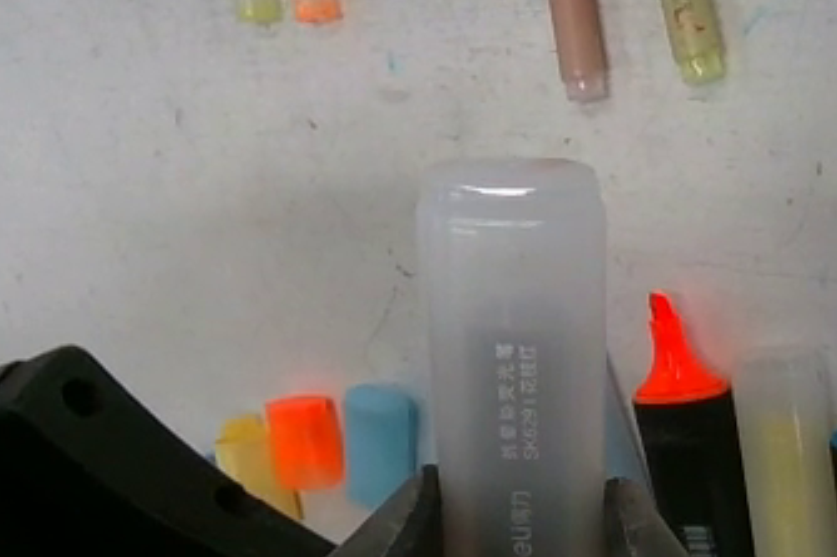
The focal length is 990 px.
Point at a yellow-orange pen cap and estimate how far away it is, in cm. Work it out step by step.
Pixel: (306, 440)
Edge pixels: (301, 398), (310, 488)
Size in pixels = √((310 − 301)² + (488 − 398)²) = 90 px
Real size ≈ 3.2 cm
Depth = focal length × real size ÷ size in pixels = 990 × 3.2 ÷ 90 = 35.2 cm
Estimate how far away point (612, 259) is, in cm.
27.2
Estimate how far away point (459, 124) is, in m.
0.29
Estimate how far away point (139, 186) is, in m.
0.37
